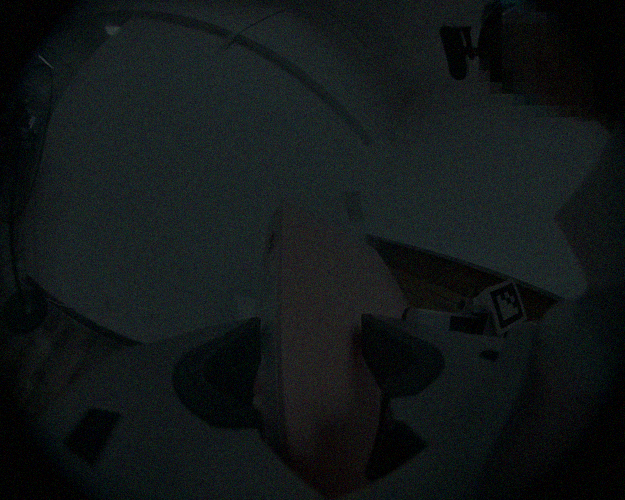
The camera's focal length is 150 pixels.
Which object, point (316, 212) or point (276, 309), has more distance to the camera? point (316, 212)
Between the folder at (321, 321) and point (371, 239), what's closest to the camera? the folder at (321, 321)
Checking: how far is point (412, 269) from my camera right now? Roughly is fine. 818 mm
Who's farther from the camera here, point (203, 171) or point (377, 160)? point (377, 160)
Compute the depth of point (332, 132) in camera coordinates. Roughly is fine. 862 mm
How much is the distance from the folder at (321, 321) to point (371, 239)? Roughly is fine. 1079 mm
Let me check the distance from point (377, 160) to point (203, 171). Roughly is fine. 1234 mm
